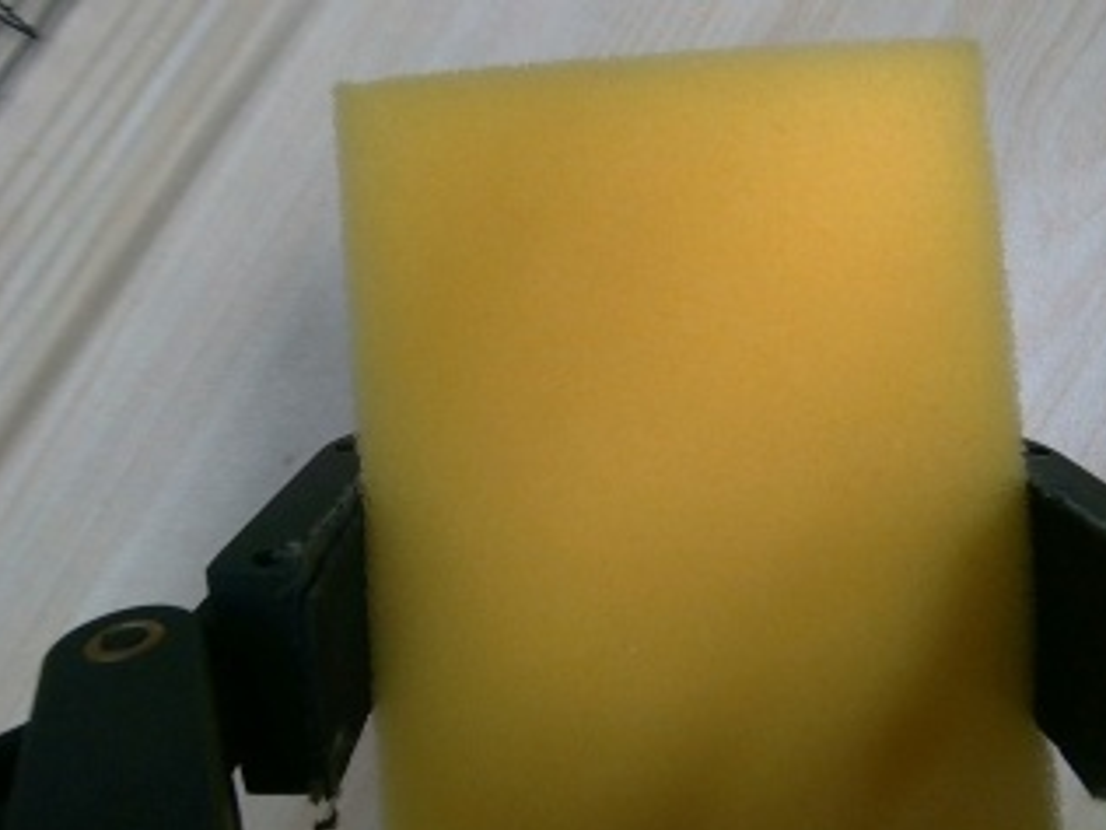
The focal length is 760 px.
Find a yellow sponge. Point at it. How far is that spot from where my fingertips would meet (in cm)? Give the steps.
Where the fingertips would meet: at (677, 471), depth ≈ 11.4 cm
Yellow sponge: at (691, 429), depth ≈ 7.4 cm
Ahead = object depth − fingertip depth = 7.4 − 11.4 = -4.0 cm
Right of the fingertips ≈ -0.2 cm
Down from the fingertips ≈ -0.7 cm
Straight-line distance = √(ahead² + right² + down²) = √((-4.0)² + (-0.2)² + (-0.7)²) = 4.1 cm
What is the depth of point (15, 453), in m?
0.132
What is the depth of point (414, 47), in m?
0.143
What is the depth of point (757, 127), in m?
0.073
